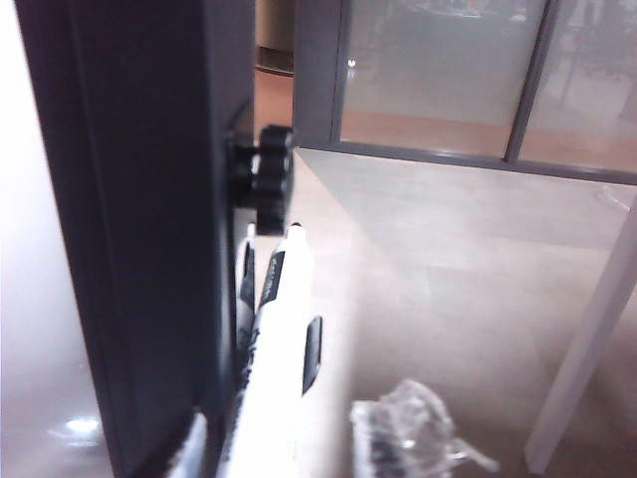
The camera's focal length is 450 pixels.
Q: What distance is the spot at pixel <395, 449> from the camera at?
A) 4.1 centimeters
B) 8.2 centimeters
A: B
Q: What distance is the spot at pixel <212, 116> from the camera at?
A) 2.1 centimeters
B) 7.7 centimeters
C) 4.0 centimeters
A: B
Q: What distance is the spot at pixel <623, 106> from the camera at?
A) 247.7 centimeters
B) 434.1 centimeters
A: A
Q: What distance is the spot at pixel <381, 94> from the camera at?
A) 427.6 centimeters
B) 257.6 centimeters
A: B
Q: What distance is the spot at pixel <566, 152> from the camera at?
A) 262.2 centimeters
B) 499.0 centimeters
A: A
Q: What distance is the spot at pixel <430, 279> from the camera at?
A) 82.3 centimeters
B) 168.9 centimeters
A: B
